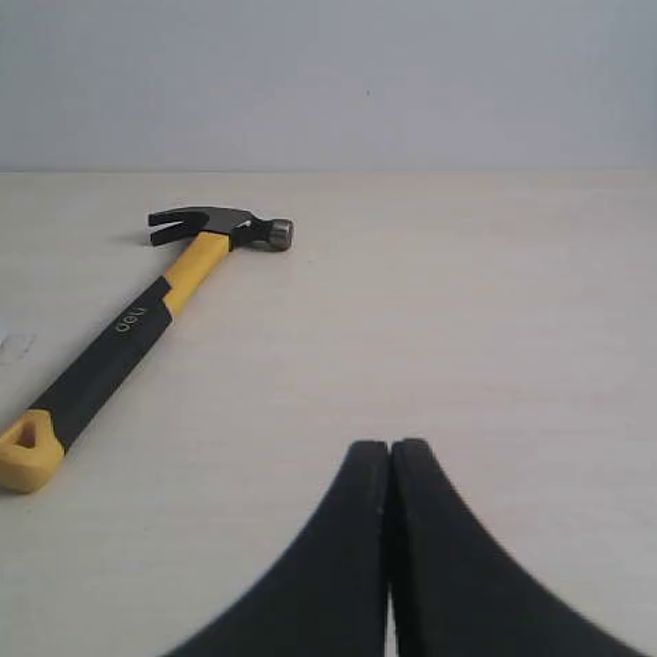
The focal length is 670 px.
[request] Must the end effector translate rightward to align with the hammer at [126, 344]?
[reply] No
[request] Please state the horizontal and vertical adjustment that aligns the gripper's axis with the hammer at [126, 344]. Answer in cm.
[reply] left: 14.7, down: 8.8
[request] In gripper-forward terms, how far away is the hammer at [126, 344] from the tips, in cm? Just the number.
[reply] 26.1
